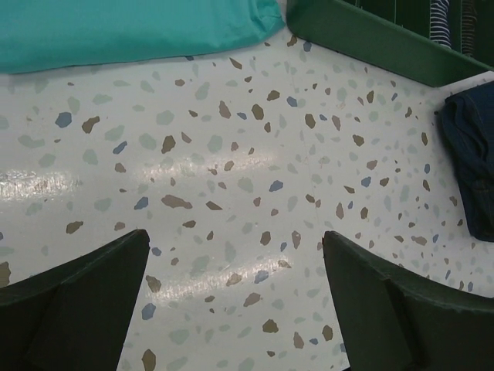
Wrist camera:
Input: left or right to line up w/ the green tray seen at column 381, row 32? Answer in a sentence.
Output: The side of the gripper that the green tray seen at column 381, row 32 is on is the right.
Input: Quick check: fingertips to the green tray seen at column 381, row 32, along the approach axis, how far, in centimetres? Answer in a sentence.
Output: The forward offset of the green tray seen at column 381, row 32 from the gripper's fingertips along the tool axis is 28.1 centimetres.
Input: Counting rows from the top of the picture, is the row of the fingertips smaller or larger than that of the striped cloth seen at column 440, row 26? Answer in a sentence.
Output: The row number is larger for the fingertips.
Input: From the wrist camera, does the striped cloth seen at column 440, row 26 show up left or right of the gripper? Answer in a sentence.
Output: With the gripper as reference, the striped cloth seen at column 440, row 26 sits to the right.
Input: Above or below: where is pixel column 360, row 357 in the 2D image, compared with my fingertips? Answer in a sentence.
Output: Pixel column 360, row 357 appears below the fingertips in the 2D image.
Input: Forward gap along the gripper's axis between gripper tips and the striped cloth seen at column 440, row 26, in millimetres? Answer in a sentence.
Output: To be level with the striped cloth seen at column 440, row 26, the gripper must still advance 341 millimetres.
